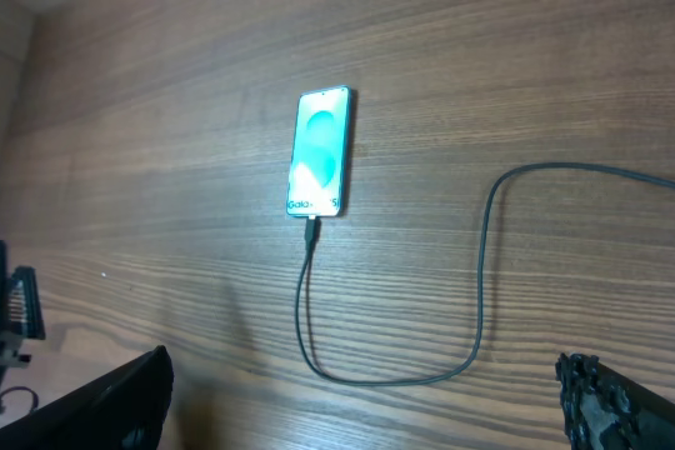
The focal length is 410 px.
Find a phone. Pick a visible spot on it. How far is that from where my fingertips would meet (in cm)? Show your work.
Where the fingertips would meet: pixel (366, 372), depth ≈ 9.5 cm
Phone: pixel (325, 105), depth ≈ 45.3 cm
Ahead = object depth - fingertip depth = 45.3 - 9.5 = 35.8 cm
Right of the fingertips ≈ -4.6 cm
Down from the fingertips ≈ -16.7 cm
Total distance = √(ahead² + right² + down²) = √(35.8² + (-4.6)² + (-16.7)²) = 39.8 cm
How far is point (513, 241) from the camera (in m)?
0.347
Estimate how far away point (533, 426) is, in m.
0.314
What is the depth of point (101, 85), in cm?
68.4
